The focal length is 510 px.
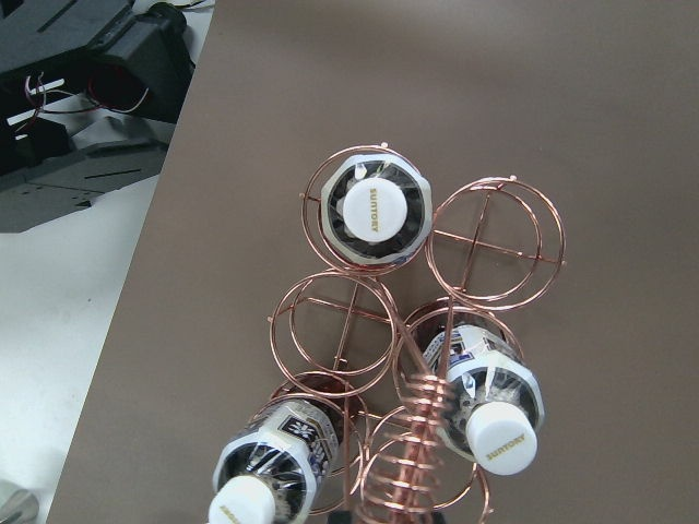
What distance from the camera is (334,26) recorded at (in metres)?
0.44

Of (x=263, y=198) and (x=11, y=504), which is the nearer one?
(x=263, y=198)

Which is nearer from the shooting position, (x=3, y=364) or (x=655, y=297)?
(x=655, y=297)

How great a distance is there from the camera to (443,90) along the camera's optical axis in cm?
43.1

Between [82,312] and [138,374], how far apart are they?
166 mm

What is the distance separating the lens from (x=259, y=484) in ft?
0.90

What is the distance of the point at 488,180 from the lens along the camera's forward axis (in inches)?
16.75

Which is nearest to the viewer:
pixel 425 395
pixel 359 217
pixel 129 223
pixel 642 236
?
pixel 359 217

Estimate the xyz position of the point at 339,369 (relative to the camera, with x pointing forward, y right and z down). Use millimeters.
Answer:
(459, -10, 95)

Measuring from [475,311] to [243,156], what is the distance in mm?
243

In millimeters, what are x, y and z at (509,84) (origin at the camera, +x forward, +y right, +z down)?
(425, 133, -151)

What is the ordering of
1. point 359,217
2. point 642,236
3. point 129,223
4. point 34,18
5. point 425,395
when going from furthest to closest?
point 129,223 > point 34,18 > point 642,236 > point 425,395 > point 359,217

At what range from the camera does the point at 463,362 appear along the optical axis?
0.30m

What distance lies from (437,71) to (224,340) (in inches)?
11.97

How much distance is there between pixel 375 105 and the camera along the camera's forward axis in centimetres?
43.9

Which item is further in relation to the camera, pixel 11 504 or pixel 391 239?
pixel 11 504

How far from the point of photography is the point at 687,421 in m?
0.43

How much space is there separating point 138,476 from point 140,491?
15 mm

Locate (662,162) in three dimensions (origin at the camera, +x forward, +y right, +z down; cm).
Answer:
(41.5, 25.6, -8.4)

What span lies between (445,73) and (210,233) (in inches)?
9.81

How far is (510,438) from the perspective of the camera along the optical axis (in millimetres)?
257

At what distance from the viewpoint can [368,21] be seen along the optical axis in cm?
43.5

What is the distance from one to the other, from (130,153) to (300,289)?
0.20 m
